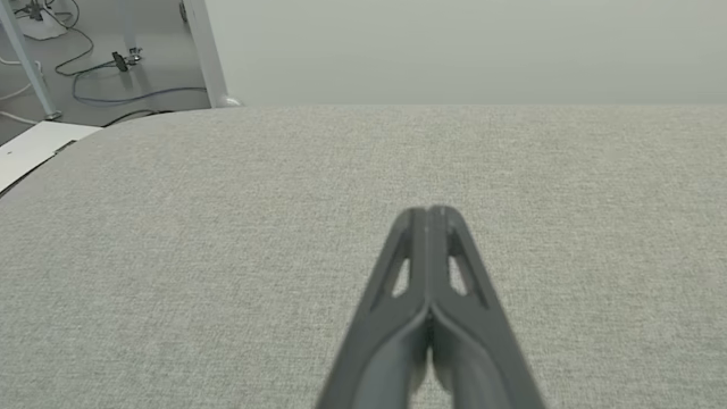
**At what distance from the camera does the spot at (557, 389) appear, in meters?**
0.232m

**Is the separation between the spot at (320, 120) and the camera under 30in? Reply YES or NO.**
YES

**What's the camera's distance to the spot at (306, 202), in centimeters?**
35.6cm

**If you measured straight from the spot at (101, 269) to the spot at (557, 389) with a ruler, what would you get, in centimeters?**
25.7cm

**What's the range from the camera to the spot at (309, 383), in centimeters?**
25.1cm

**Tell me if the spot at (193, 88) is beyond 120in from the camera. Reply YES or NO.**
NO

